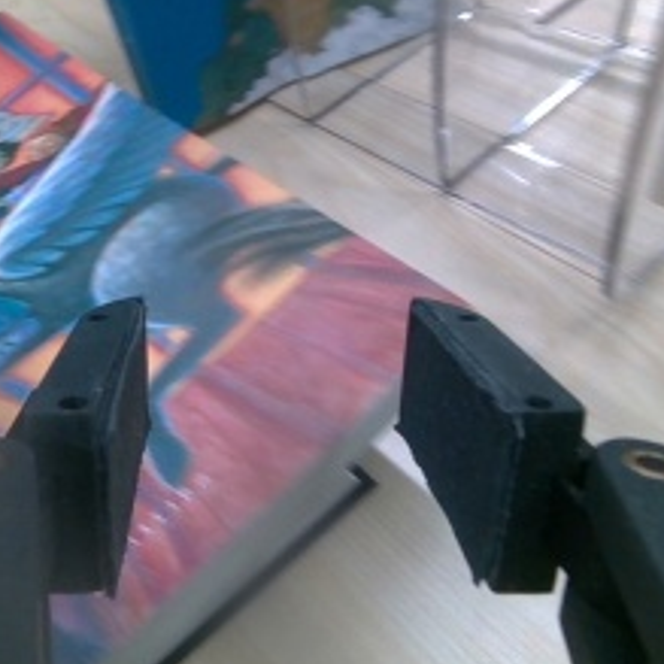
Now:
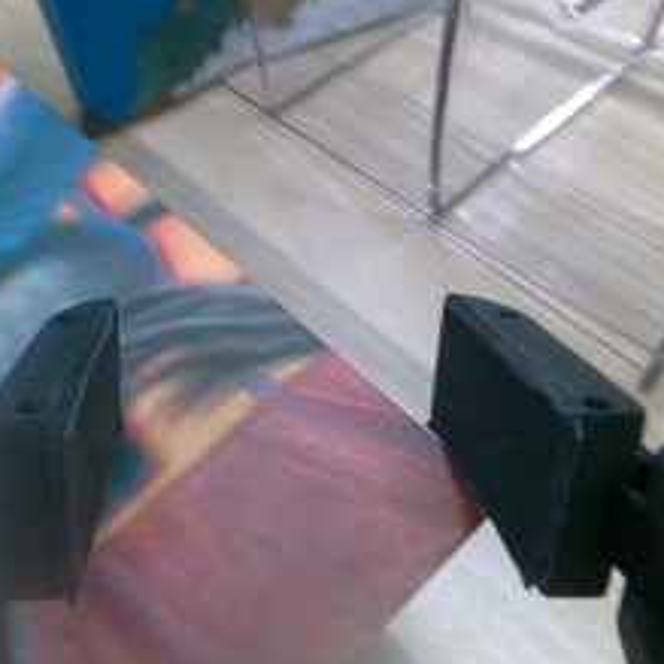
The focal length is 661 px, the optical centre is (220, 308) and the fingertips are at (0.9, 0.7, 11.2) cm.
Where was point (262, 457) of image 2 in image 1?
[312, 301]
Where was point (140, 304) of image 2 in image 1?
[225, 222]
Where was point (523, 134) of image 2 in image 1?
[517, 121]
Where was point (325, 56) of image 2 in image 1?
[352, 73]
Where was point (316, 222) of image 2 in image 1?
[350, 200]
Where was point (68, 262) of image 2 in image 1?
[171, 203]
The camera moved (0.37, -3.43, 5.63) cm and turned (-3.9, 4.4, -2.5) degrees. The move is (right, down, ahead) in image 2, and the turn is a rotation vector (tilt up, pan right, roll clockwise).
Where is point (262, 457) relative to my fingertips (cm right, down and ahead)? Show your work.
Match in image 1: (312, 301)
Lens distortion: small
Without the rotation = (312, 301) rotated by (3.9, -4.4, 2.5) degrees = (262, 259)
Parallax in y = 259 - 457 = -198 px
Pixels from centre = 259 - 308 = -49 px
Depth = (focal length * move down - pixels from centre * move ahead) / parallax = (661 * (-3.43) - (-49) * 5.63) / (-198) = (-2267.23 - (-275.87)) / (-198) = -1991.36 / (-198) = 10.1 cm
Right of the camera = (x - centre x) * depth / focal length = (262 - 220) * 10.1 / 661 = 0.6 cm
Down from the camera = (y - centre y) * depth / focal length = (457 - 308) * 10.1 / 661 = 2.3 cm
Offset = (right, down, depth) - fingertips = (0.6, 2.3, 10.1) - (0.9, 0.7, 11.2) = (-0.3, 1.6, -1.1) cm
Between the fingers? maybe
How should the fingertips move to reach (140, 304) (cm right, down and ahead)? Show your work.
Match in image 1: (225, 222)
Lens distortion: small
Without the rotation = (225, 222) rotated by (3.9, -4.4, 2.5) degrees = (179, 175)
Parallax in y = 175 - 304 = -129 px
Pixels from centre = 175 - 308 = -133 px
Depth = (focal length * move down - pixels from centre * move ahead) / parallax = (661 * (-3.43) - (-133) * 5.63) / (-129) = (-2267.23 - (-748.79)) / (-129) = -1518.44 / (-129) = 11.8 cm
Right of the camera = (x - centre x) * depth / focal length = (140 - 220) * 11.8 / 661 = -1.4 cm
Down from the camera = (y - centre y) * depth / focal length = (304 - 308) * 11.8 / 661 = -0.1 cm
Offset = (right, down, depth) - fingertips = (-1.4, -0.1, 11.8) - (0.9, 0.7, 11.2) = (-2.3, -0.8, 0.6) cm
Between the fingers? maybe
